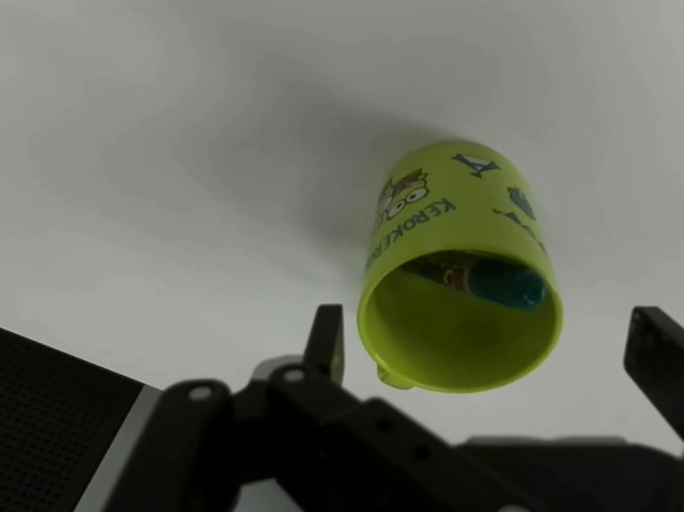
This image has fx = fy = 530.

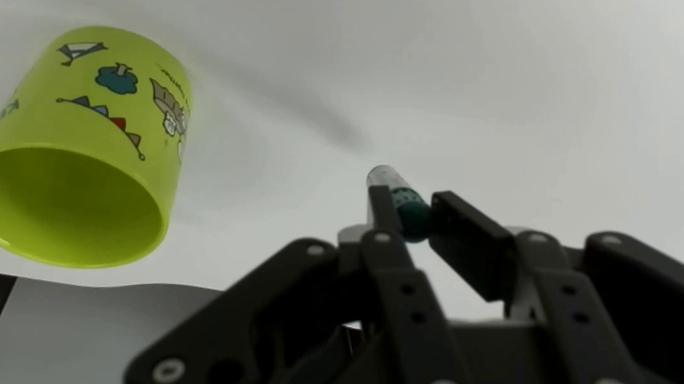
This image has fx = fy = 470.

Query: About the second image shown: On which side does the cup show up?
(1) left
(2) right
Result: (1)
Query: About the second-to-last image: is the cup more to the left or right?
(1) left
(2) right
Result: (2)
